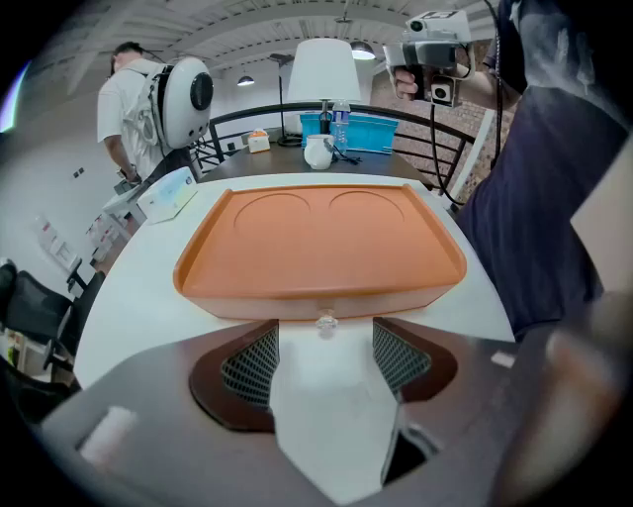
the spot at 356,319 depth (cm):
16.5
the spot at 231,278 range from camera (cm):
11.9
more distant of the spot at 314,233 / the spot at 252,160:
spot at 252,160
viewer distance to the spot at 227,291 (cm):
11.3
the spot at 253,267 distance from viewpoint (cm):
12.6
